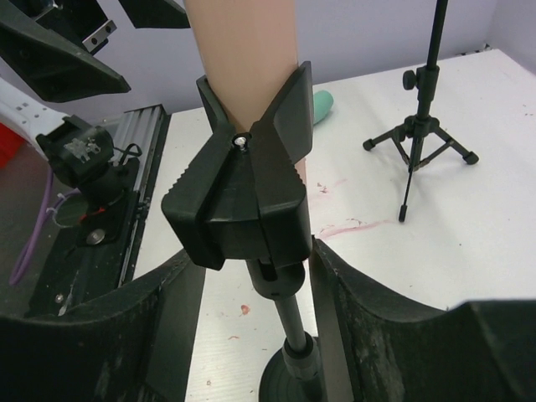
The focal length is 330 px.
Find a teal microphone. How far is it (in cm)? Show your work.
Pixel: (322, 100)
Opposite edges: (323, 90), (323, 118)
Size in pixels = 118 - 90 = 28 px
Real size ≈ 5.3 cm
Distance from the camera = focal length × real size / size in pixels = 330 × 5.3 / 28 = 62.5 cm
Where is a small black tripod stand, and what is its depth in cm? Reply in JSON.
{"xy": [417, 126], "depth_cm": 41.2}
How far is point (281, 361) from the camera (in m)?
0.342
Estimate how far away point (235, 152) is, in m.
0.098
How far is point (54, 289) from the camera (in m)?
0.461
